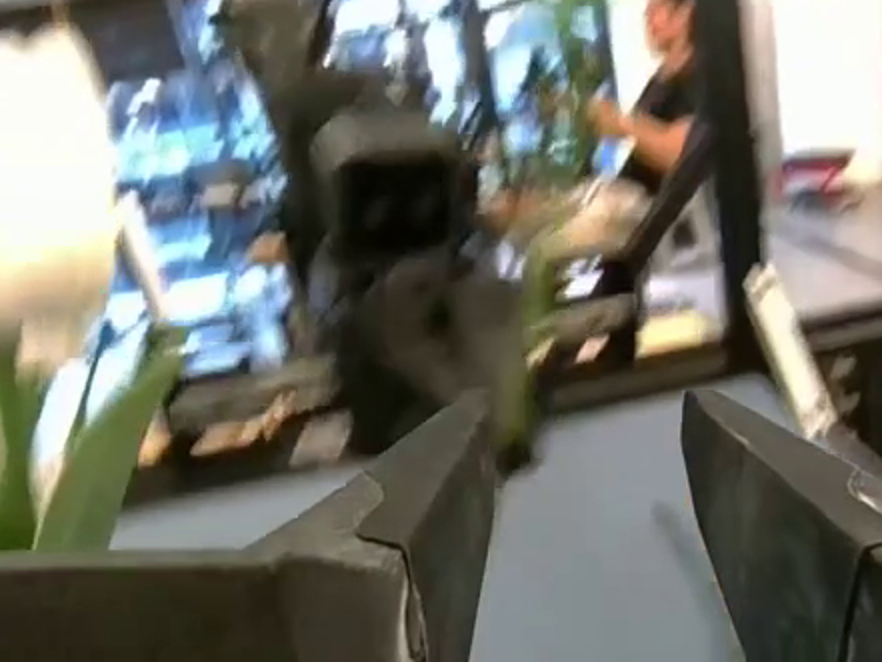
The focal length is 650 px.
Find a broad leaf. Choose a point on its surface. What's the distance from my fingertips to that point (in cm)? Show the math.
Where the fingertips would meet: pixel (588, 421), depth: about 11.0 cm
Broad leaf: pixel (79, 519), depth: about 11.7 cm
Forward = object depth - fingertip depth = 11.7 - 11.0 = 0.7 cm
Right of the fingertips: about -9.2 cm
Down from the fingertips: about 1.9 cm
Straight-line distance = sqrt(forward^2 + right^2 + down^2) = sqrt(0.7^2 + (-9.2)^2 + 1.9^2) = 9.4 cm
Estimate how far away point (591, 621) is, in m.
0.39
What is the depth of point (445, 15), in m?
2.76
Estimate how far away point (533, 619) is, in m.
0.39
